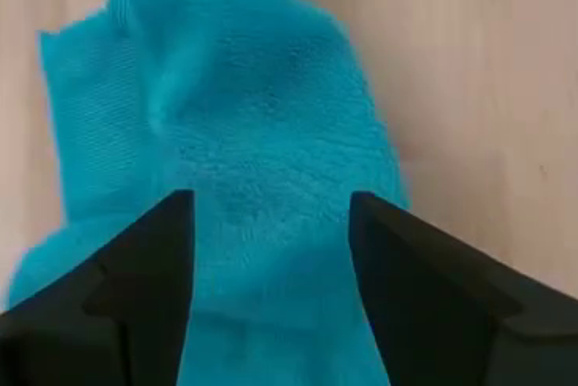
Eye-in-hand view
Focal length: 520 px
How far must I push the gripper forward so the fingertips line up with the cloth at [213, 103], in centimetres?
Approximately 8.4 cm.
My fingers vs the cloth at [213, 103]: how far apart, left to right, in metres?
Probably 0.019 m left.
